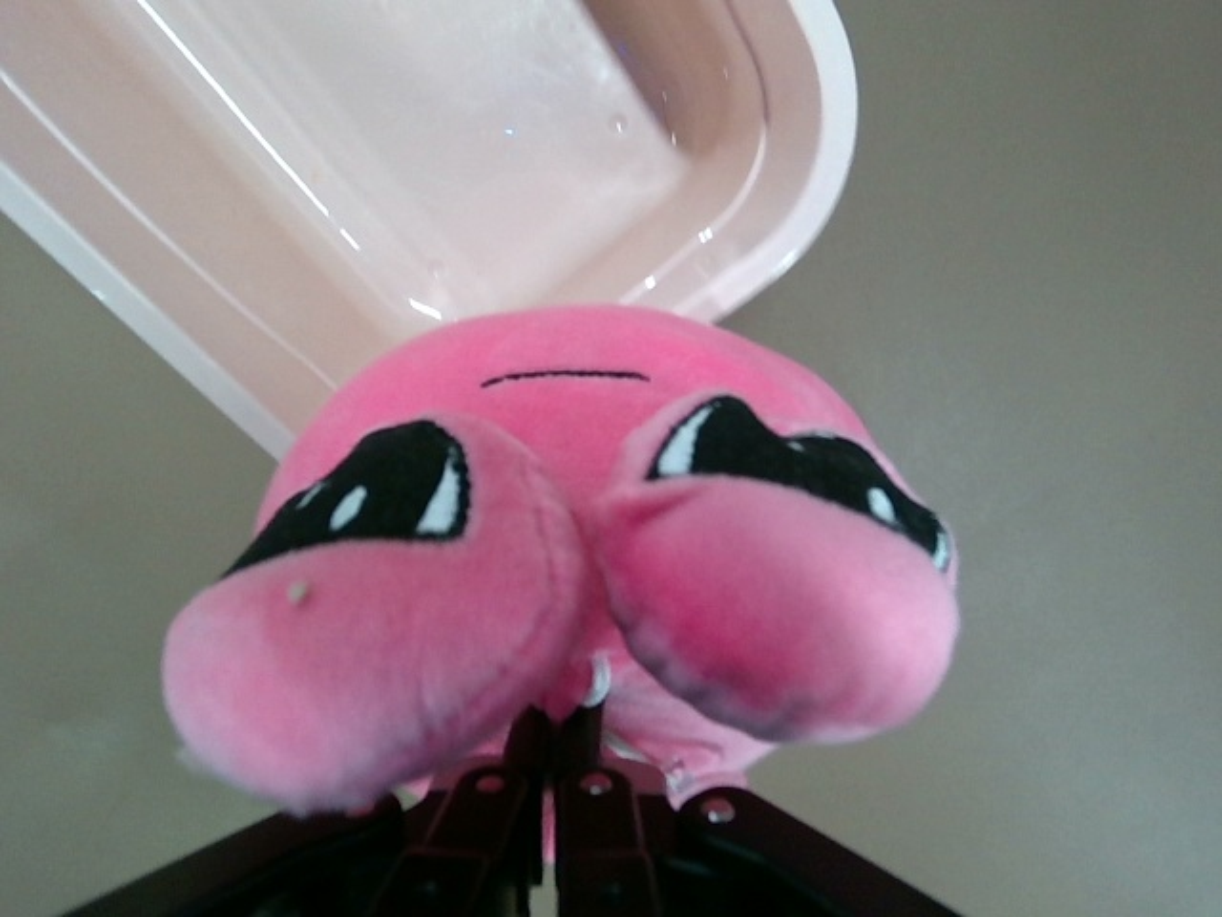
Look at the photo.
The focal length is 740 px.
Is the breadth of the toy smaller than 0.09 meters? Write 1 for yes and 0 for no.
0
